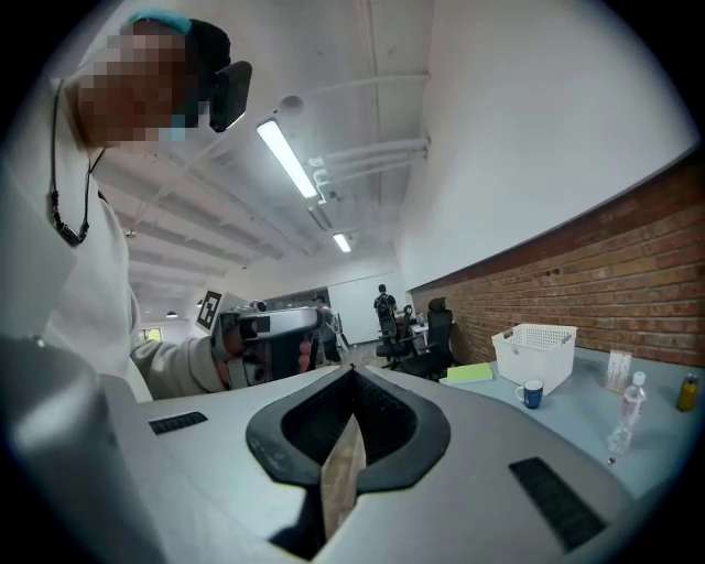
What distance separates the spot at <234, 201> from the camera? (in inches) 88.3 in.
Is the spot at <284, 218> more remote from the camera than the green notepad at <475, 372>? yes
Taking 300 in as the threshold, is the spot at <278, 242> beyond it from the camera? no
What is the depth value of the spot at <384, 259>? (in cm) Maybe 515.3 cm.
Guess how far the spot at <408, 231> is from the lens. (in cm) 323.6 cm from the camera.
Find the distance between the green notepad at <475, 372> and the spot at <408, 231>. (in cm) Somewhere around 299.4 cm.
